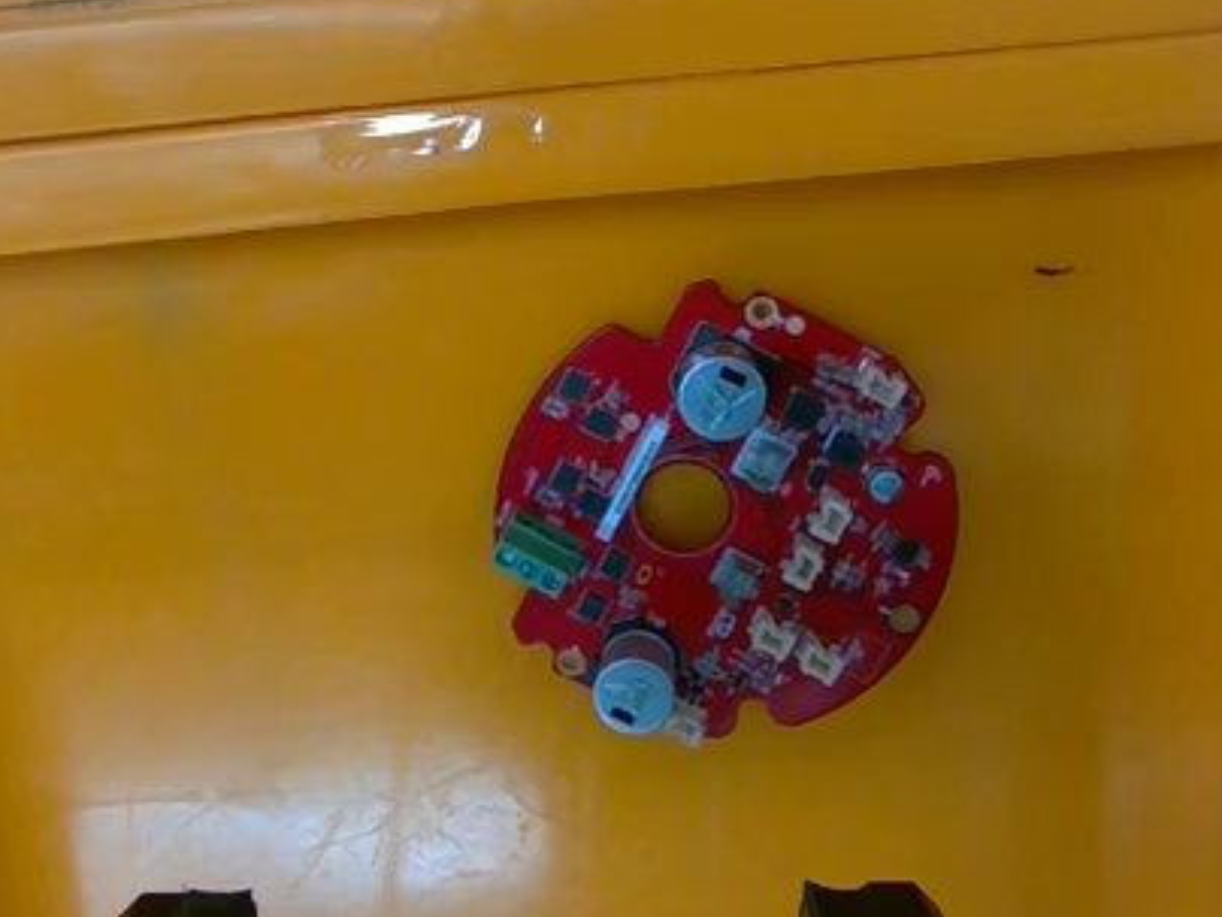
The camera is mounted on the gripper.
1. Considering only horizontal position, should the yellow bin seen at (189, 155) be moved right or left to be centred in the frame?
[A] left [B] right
B
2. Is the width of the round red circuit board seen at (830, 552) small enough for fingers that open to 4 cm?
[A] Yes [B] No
B
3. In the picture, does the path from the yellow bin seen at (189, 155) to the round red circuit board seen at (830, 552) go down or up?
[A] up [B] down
B
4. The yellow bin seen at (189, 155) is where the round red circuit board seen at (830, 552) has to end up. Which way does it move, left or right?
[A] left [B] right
A
